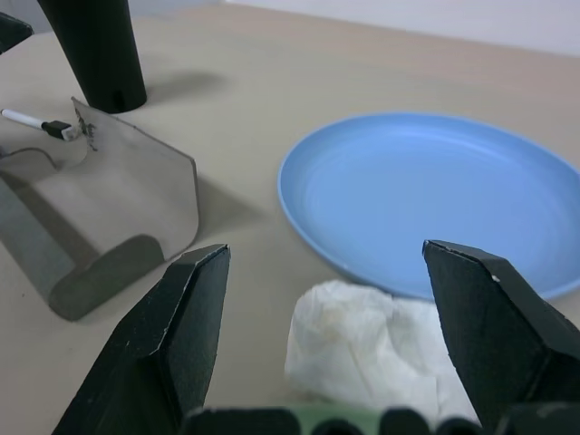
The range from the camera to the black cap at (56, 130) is 13 inches.
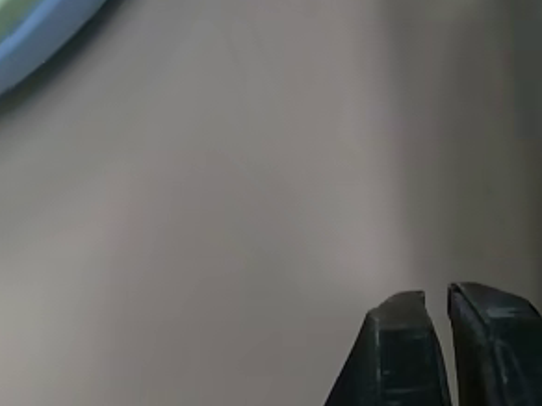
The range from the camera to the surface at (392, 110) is 6 inches.
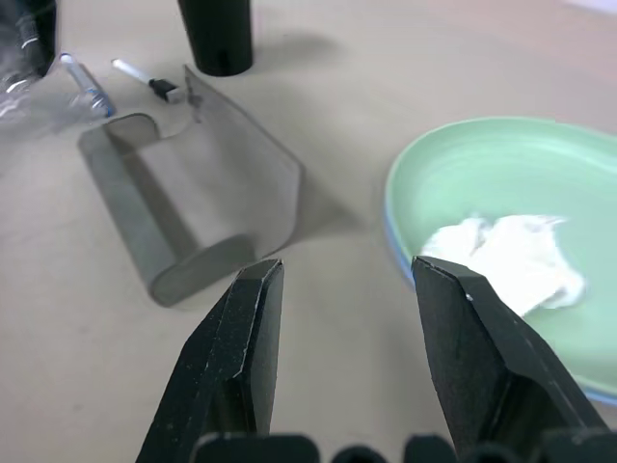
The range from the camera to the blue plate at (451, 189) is 9 inches.
